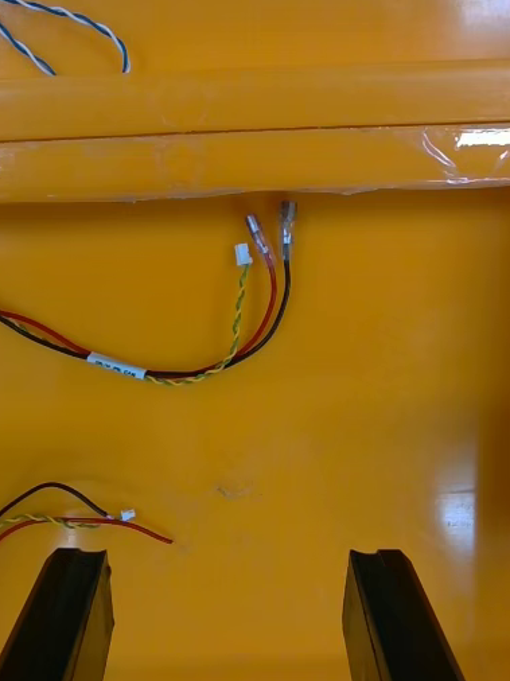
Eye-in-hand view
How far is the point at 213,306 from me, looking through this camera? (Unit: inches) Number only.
8.4
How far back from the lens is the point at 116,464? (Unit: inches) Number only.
9.2
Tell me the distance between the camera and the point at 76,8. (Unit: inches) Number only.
6.9
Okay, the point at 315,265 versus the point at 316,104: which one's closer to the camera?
point at 316,104
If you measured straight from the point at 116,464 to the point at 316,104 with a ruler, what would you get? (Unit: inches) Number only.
6.7
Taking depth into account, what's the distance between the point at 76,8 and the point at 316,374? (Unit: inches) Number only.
6.5
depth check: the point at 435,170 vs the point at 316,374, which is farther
point at 316,374
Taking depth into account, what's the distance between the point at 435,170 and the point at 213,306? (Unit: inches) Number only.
4.0
